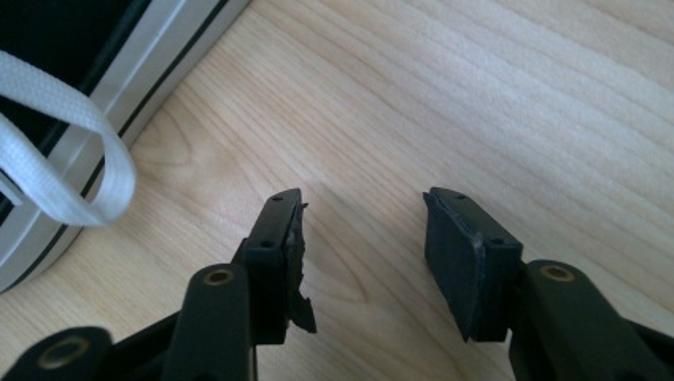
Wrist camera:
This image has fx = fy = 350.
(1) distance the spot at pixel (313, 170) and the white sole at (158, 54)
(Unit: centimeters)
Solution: 5.7 cm
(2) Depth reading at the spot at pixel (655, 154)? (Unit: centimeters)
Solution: 10.2 cm
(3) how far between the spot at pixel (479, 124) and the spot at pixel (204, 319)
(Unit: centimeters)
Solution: 9.4 cm
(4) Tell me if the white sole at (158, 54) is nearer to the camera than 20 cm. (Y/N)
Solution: Y
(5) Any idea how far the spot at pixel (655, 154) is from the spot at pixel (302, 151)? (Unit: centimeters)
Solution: 10.7 cm
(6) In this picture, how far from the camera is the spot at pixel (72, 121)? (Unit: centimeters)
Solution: 8.0 cm
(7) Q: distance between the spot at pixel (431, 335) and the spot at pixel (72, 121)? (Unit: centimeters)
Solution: 11.5 cm
